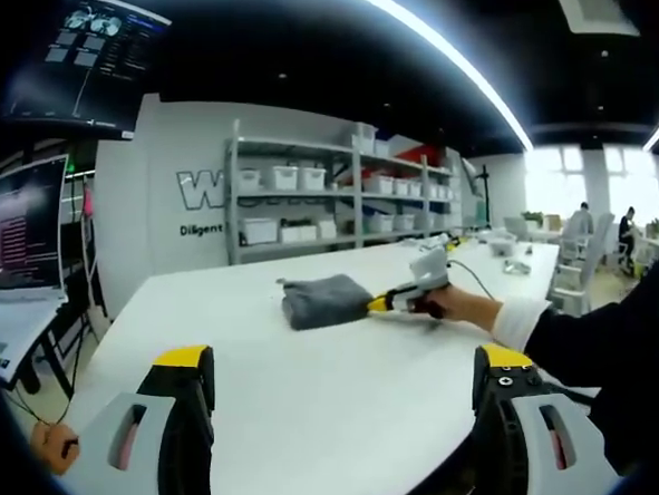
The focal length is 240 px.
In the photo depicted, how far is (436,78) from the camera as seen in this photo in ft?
7.70

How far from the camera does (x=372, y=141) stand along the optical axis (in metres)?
3.12

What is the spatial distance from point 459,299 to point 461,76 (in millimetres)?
3363

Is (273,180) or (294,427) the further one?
(273,180)

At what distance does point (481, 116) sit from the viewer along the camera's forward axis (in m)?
3.23

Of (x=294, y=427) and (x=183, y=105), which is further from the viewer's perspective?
(x=183, y=105)

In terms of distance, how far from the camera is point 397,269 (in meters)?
0.97

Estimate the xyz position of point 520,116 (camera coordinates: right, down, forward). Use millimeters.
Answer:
(3582, -2503, 2865)

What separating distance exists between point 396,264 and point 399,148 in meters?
4.11

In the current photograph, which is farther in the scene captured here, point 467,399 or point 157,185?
point 157,185

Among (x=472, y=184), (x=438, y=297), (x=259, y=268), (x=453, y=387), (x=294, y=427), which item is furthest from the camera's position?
(x=472, y=184)

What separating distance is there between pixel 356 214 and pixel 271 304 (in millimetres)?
2404

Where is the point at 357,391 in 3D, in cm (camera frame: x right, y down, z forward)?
(3.5, 19.2, 27.2)

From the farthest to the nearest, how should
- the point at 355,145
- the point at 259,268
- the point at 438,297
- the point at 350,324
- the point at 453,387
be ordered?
the point at 355,145, the point at 259,268, the point at 350,324, the point at 438,297, the point at 453,387

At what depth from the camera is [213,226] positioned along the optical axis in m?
2.57

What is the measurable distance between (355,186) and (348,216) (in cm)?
80.2

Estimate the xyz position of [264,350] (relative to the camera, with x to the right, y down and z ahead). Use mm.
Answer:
(-117, 184, 386)

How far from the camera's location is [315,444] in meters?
0.18

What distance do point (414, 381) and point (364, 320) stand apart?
0.23 metres

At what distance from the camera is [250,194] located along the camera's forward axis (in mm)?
2218

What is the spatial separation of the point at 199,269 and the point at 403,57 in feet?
11.31

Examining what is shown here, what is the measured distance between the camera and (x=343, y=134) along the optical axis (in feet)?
11.27

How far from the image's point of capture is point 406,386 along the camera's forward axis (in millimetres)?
271
